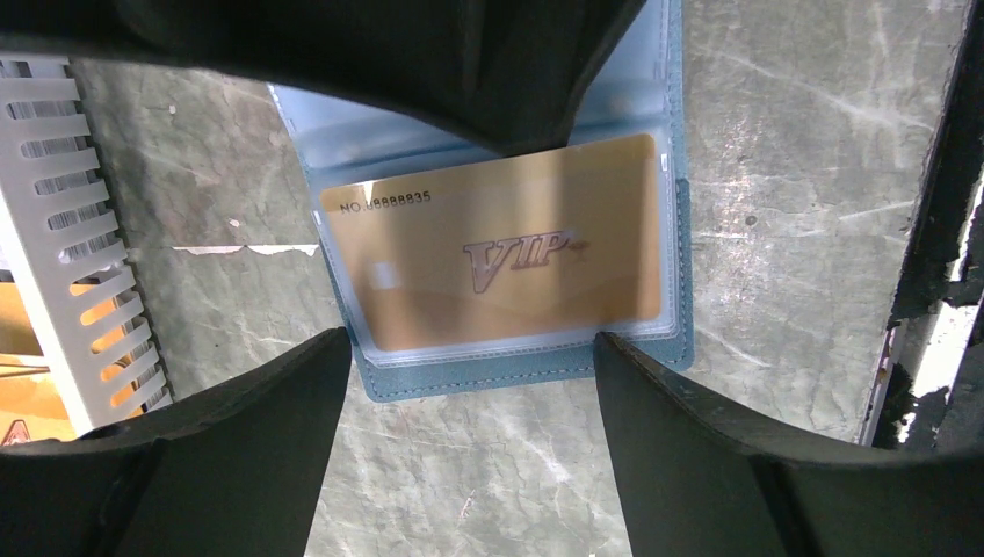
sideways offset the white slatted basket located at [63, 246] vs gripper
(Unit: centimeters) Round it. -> left by 11
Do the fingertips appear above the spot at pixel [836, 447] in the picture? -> yes
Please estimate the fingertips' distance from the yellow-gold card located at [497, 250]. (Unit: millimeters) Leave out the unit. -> 31
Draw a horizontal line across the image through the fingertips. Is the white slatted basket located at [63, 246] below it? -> no
